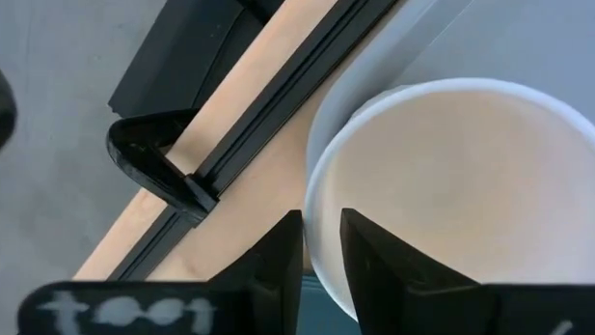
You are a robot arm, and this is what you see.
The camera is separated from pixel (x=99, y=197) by 1.241 m.
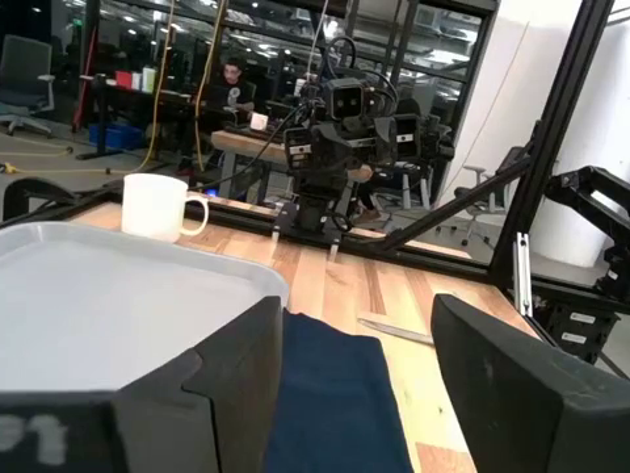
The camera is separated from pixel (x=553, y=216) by 4.023 m.
